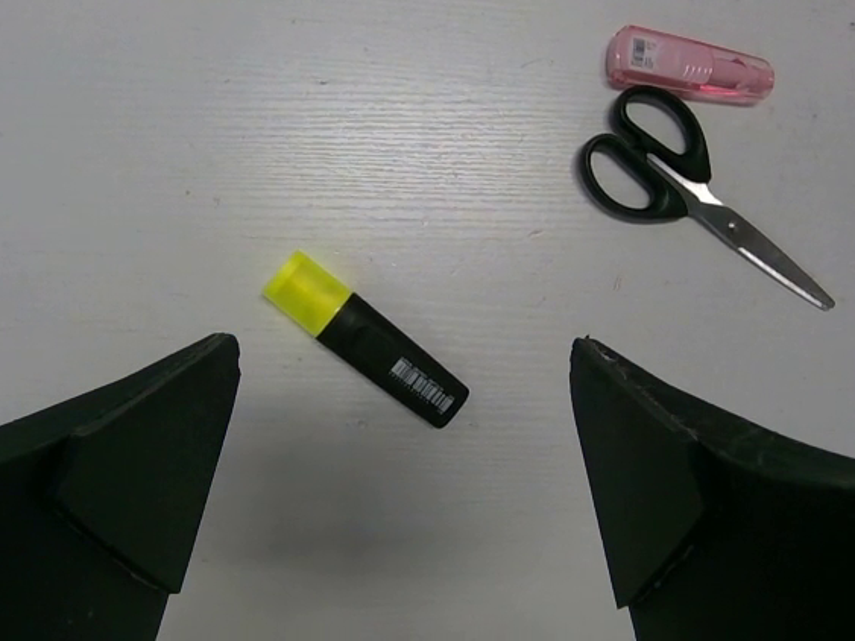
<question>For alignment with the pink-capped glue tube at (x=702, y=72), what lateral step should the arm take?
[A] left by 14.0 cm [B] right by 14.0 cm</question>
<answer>B</answer>
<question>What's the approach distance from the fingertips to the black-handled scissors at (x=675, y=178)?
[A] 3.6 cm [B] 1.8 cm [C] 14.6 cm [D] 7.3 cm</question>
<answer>C</answer>
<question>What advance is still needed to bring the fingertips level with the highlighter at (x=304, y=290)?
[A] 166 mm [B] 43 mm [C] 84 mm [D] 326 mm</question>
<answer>C</answer>
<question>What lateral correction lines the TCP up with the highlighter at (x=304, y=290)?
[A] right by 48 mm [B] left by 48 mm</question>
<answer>B</answer>
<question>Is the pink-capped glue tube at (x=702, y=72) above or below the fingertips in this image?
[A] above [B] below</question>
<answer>A</answer>
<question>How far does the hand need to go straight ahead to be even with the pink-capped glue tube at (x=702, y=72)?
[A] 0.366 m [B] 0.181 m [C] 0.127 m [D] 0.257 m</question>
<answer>B</answer>
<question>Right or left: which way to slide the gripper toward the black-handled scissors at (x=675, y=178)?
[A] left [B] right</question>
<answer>B</answer>
